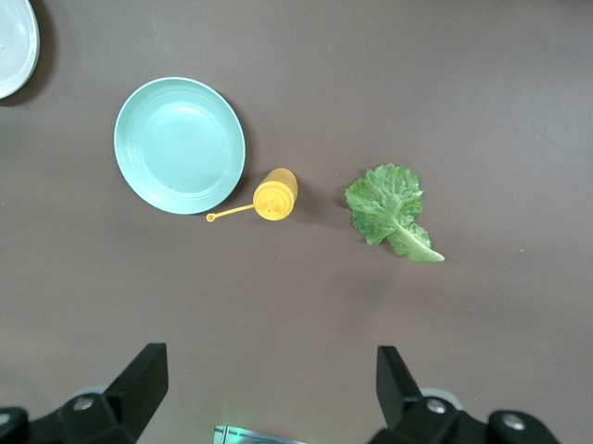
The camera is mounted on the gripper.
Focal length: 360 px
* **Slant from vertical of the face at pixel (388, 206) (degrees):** 83
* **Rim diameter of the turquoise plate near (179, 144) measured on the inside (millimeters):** 186
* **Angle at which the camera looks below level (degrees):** 75
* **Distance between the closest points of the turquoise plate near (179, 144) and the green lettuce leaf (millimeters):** 156
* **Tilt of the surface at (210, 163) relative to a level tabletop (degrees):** 2
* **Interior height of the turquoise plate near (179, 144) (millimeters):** 20
